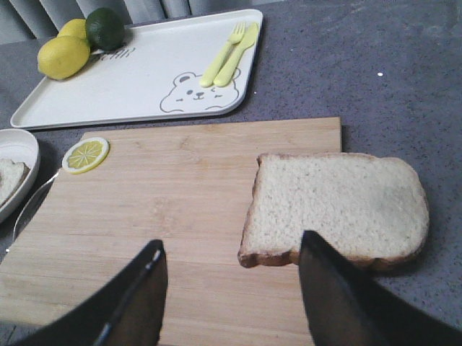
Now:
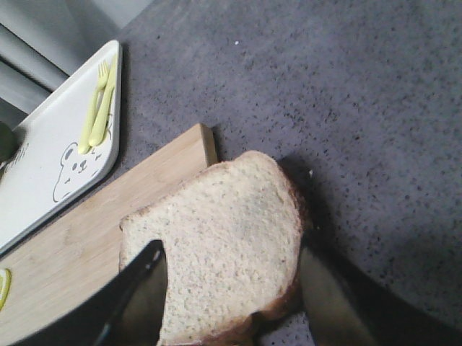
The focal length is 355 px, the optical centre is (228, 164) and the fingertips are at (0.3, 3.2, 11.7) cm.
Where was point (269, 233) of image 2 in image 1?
[401, 216]
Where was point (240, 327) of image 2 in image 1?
[364, 262]
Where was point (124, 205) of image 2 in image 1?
[250, 144]
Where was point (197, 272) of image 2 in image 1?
[332, 216]
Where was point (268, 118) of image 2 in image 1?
[395, 142]
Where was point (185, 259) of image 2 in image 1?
[322, 204]
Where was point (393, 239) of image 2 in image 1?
out of view
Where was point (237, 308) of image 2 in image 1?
[363, 250]
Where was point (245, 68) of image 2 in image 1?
[383, 96]
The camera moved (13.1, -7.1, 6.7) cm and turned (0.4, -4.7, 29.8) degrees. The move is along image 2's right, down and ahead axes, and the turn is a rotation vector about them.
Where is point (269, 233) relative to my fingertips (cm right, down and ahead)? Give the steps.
Match in image 1: (401, 216)
Lens distortion: small
Without the rotation = (401, 216) rotated by (-0.4, 4.7, -29.8) degrees = (441, 116)
Shift in x = 441 - 269 = 172 px
Pixels from centre = 441 - 228 = 213 px
Depth = (focal length * move right - pixels from centre * move ahead) / shift = (355 * 13.1 - 213 * 6.7) / 172 = (4650.5 - 1427.1) / 172 = 3223.4 / 172 = 18.7 cm
Right of the camera = (x - centre x) * depth / focal length = (269 - 228) * 18.7 / 355 = 2.2 cm
Down from the camera = (y - centre y) * depth / focal length = (233 - 164) * 18.7 / 355 = 3.6 cm
Offset = (right, down, depth) - fingertips = (2.2, 3.6, 18.7) - (0.3, 3.2, 11.7) = (1.9, 0.4, 7.0) cm
Between the fingers? no
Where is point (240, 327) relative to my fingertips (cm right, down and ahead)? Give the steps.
Match in image 1: (364, 262)
Lens distortion: small
Without the rotation = (364, 262) rotated by (-0.4, 4.7, -29.8) degrees = (431, 177)
Shift in x = 431 - 240 = 191 px
Pixels from centre = 431 - 228 = 203 px
Depth = (focal length * move right - pixels from centre * move ahead) / shift = (355 * 13.1 - 203 * 6.7) / 191 = (4650.5 - 1360.1) / 191 = 3290.4 / 191 = 17.2 cm
Right of the camera = (x - centre x) * depth / focal length = (240 - 228) * 17.2 / 355 = 0.6 cm
Down from the camera = (y - centre y) * depth / focal length = (327 - 164) * 17.2 / 355 = 7.9 cm
Offset = (right, down, depth) - fingertips = (0.6, 7.9, 17.2) - (0.3, 3.2, 11.7) = (0.3, 4.7, 5.5) cm
Between the fingers? no
